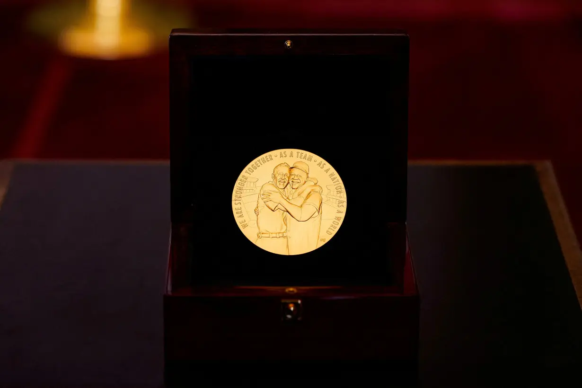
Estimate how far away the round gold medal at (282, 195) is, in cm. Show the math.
Endpoints: (232, 201), (347, 201)
Actual span ≈ 8.0 cm
Span in the image = 347 − 232 = 115 px
Focal length ≈ 2260 px
Depth = focal length × actual span ÷ span in the image = 2260 × 8.0 ÷ 115 = 157.2 cm
